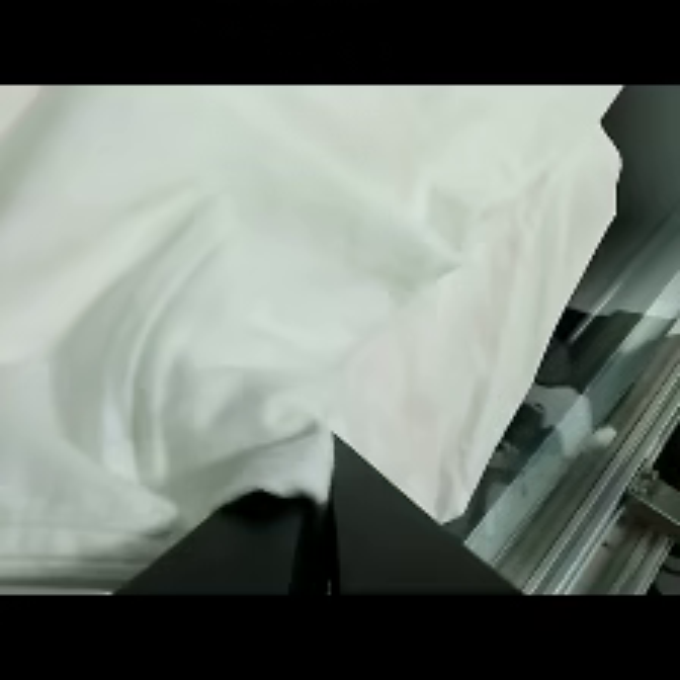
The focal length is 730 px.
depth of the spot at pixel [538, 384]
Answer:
0.465 m.
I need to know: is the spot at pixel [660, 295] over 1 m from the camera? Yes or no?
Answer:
No.
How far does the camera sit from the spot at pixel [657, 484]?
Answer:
0.542 m.
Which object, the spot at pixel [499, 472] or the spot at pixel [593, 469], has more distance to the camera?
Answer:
The spot at pixel [593, 469].
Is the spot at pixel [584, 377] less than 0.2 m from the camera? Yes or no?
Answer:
No.
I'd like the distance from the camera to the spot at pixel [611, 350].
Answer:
0.506 m.
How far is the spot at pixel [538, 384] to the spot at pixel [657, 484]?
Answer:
0.156 m.
